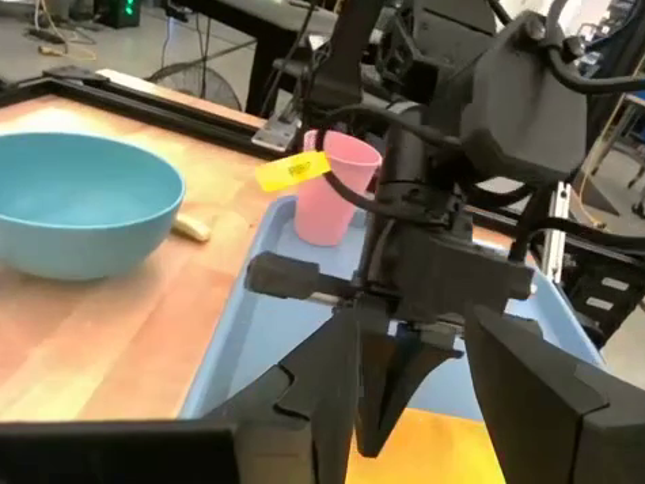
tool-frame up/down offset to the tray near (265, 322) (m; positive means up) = -0.130
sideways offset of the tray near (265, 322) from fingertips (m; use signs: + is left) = +0.095
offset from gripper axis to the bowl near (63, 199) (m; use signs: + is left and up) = +0.273, -0.037
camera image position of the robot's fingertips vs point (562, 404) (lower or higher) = higher
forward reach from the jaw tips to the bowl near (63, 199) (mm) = 268
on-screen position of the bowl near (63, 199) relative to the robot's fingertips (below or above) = above
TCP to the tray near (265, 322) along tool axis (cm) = 22.3
